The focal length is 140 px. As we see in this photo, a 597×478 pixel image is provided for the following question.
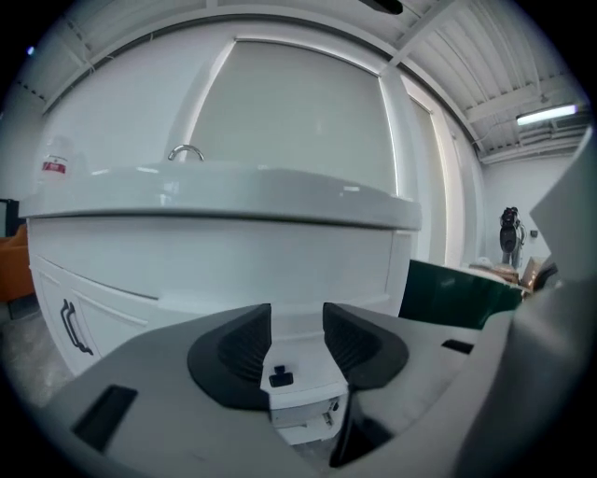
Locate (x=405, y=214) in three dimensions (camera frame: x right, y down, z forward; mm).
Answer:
(160, -36, 180)

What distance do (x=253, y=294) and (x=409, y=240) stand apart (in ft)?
0.781

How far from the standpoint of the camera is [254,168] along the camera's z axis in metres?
0.118

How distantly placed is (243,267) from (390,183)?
48.24 inches

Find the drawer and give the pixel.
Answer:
(304, 359)

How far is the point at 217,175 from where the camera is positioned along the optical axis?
109 millimetres

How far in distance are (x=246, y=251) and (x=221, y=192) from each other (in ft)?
0.197

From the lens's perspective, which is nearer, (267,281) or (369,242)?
(267,281)

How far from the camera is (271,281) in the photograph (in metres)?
0.142

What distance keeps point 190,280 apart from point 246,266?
6.2cm

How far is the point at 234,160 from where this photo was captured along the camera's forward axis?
69.4 cm

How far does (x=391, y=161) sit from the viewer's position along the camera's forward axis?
0.956 metres

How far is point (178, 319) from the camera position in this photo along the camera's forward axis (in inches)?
4.91

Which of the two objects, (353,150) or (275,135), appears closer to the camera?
(275,135)

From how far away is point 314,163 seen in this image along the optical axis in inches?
31.61

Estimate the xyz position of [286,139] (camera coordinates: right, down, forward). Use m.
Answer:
(-0.071, -0.598, 0.752)

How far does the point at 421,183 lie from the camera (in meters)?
0.848
